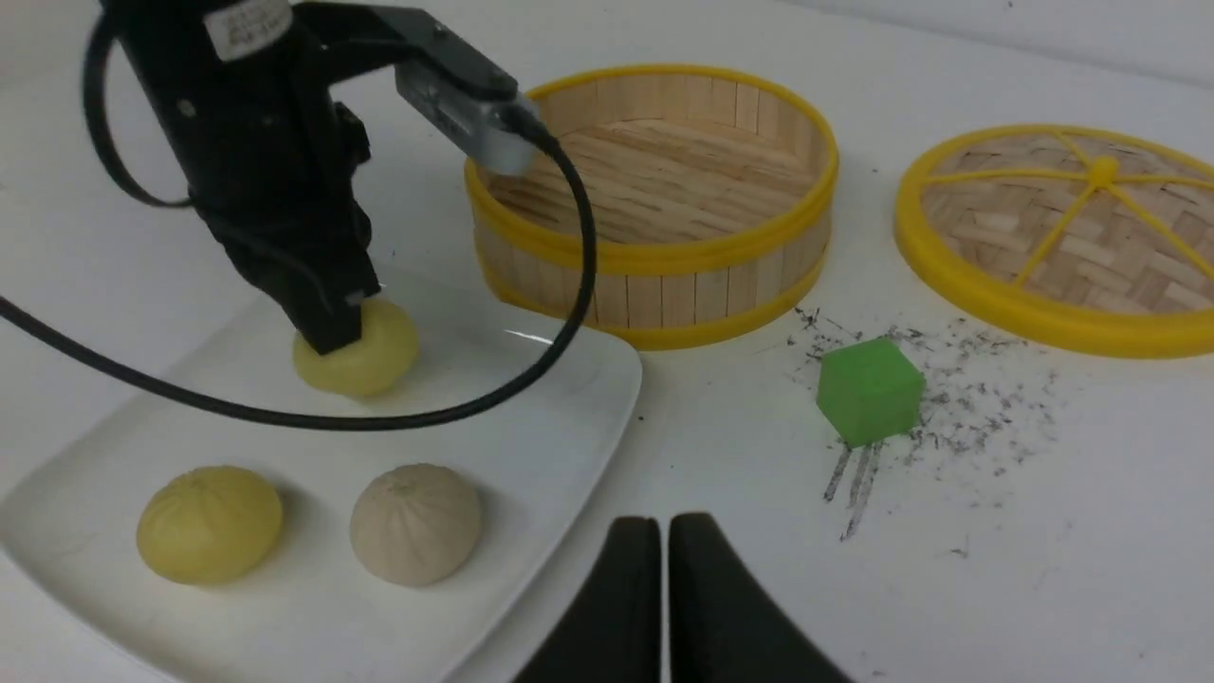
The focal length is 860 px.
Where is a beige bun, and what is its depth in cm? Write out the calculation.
Location: (415, 524)
Opposite edges: (350, 525), (484, 525)
Apparent size = 484 - 350 = 134 px
Real size ~ 5.5 cm
Distance = focal length * real size / apparent size = 860 * 5.5 / 134 = 35.3 cm
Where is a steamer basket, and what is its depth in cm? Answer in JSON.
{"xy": [664, 190], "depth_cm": 55.0}
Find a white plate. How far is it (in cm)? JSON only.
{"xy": [532, 418], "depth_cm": 43.6}
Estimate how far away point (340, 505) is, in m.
0.405
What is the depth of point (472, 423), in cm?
43.7
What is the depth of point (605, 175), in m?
0.564
